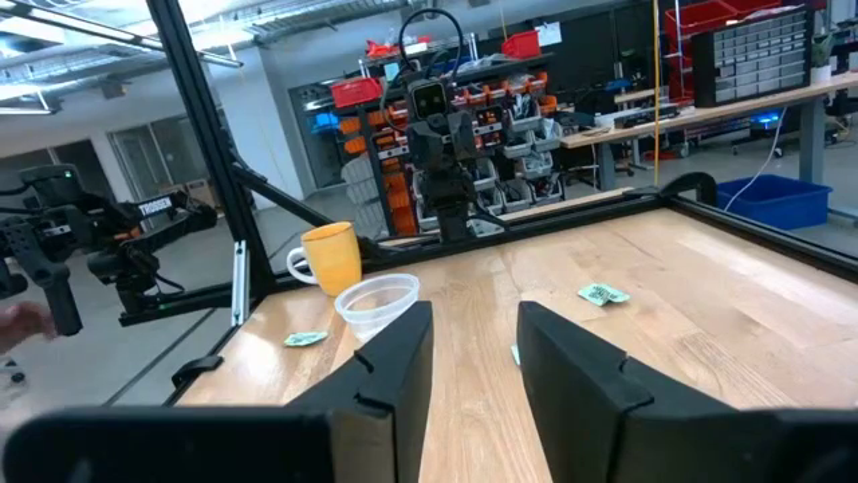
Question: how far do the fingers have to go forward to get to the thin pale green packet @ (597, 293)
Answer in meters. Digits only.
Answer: 0.364

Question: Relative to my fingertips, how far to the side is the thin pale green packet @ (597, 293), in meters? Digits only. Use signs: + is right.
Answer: +0.185

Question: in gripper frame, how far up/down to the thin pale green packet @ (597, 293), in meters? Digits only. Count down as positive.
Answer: +0.178

